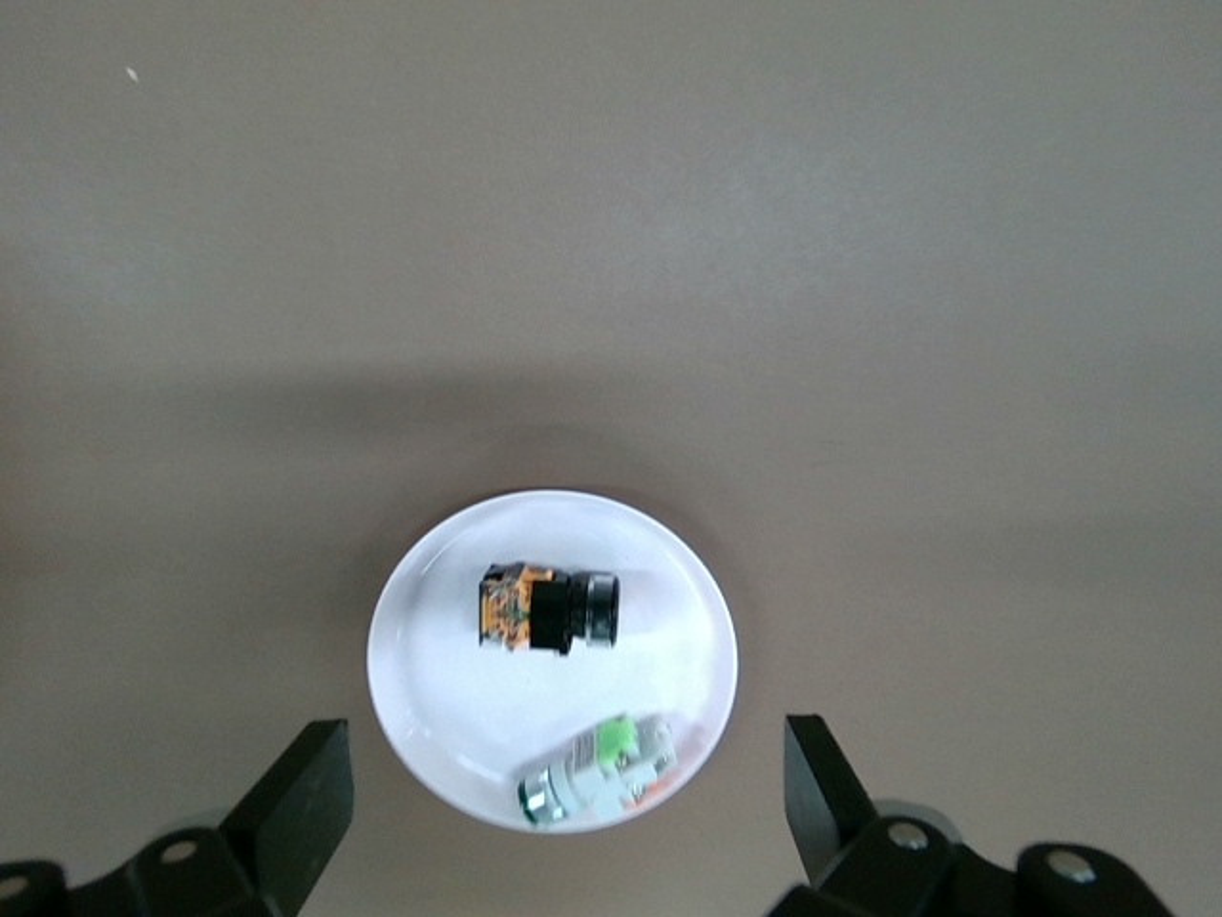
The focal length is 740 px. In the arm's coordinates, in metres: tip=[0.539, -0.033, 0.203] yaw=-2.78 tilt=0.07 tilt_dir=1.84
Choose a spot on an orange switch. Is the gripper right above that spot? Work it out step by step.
Orange switch: pixel (545, 612)
Spot straight below the gripper: (591, 506)
Gap right in the image ~ -0.021 m
Gap up in the image ~ -0.044 m
Image right, in the arm's axes = (cos(yaw), sin(yaw)) = (cos(-2.78), sin(-2.78)) = (-0.935, -0.354)
Image up, in the arm's axes = (-sin(yaw), cos(yaw)) = (0.354, -0.935)
Move = gap right * image right + gap up * image up = -0.021 * (-0.935, -0.354) + (-0.044) * (0.354, -0.935) = (0.004, 0.049) m
Target = tip + move = (0.539, -0.033) + (0.004, 0.049) = (0.543, 0.016) m
Distance to move = sqrt(0.004**2 + 0.049**2) = 0.049 m
Lined up (within 0.02 m)? 0.049 >= 0.02, so no
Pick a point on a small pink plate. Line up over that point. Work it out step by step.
Small pink plate: pixel (440, 698)
Spot straight below the gripper: (591, 506)
Gap right in the image ~ -0.080 m
Gap up in the image ~ -0.102 m
Image right, in the arm's axes = (cos(yaw), sin(yaw)) = (cos(-2.78), sin(-2.78)) = (-0.935, -0.354)
Image up, in the arm's axes = (-sin(yaw), cos(yaw)) = (0.354, -0.935)
Move = gap right * image right + gap up * image up = -0.080 * (-0.935, -0.354) + (-0.102) * (0.354, -0.935) = (0.039, 0.124) m
Target = tip + move = (0.539, -0.033) + (0.039, 0.124) = (0.578, 0.091) m
Distance to move = sqrt(0.039**2 + 0.124**2) = 0.130 m
Lined up before moving (within 0.02 m)? 0.130 >= 0.02, so no
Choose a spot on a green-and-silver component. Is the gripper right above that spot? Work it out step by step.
Green-and-silver component: pixel (596, 767)
Spot straight below the gripper: (591, 506)
Gap right in the image ~ 0.001 m
Gap up in the image ~ -0.129 m
Image right, in the arm's axes = (cos(yaw), sin(yaw)) = (cos(-2.78), sin(-2.78)) = (-0.935, -0.354)
Image up, in the arm's axes = (-sin(yaw), cos(yaw)) = (0.354, -0.935)
Move = gap right * image right + gap up * image up = 0.001 * (-0.935, -0.354) + (-0.129) * (0.354, -0.935) = (-0.047, 0.120) m
Target = tip + move = (0.539, -0.033) + (-0.047, 0.120) = (0.492, 0.087) m
Distance to move = sqrt((-0.047)**2 + 0.120**2) = 0.129 m
Lined up (within 0.02 m)? 0.129 >= 0.02, so no
